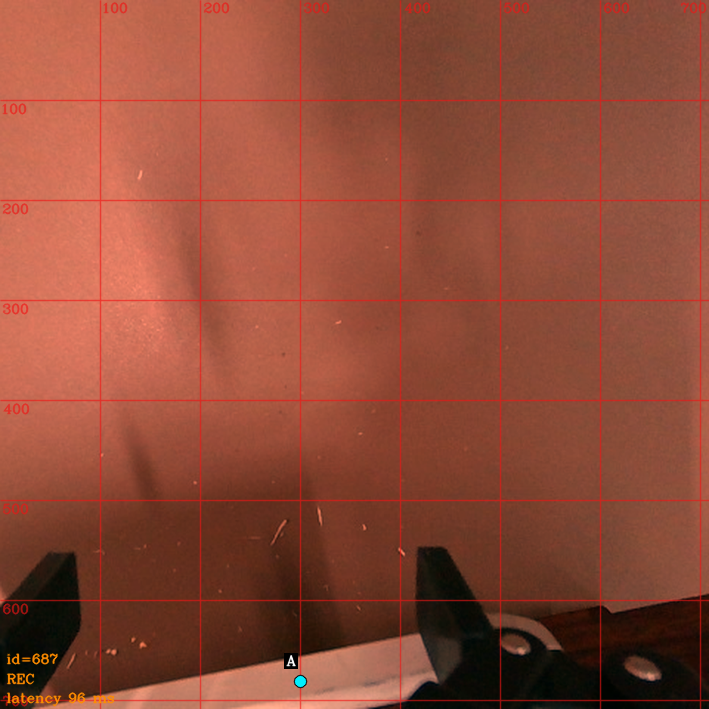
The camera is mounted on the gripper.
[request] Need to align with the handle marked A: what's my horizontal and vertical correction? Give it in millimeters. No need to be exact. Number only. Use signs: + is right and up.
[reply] +20, -71
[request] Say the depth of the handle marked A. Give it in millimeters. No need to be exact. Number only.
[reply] 228
